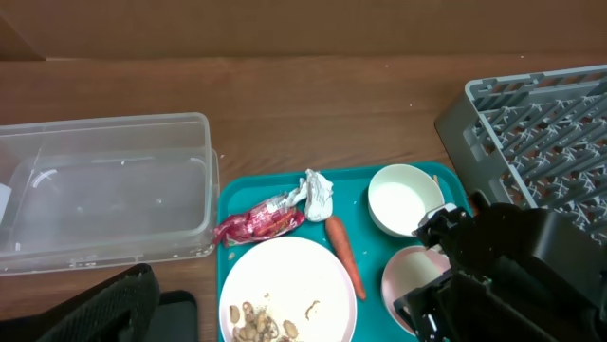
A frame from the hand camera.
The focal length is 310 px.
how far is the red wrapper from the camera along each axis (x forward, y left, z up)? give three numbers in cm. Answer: 46.3, 7.6, -8.2
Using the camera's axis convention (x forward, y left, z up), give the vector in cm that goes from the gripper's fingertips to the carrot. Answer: 37.4, -4.6, -4.6
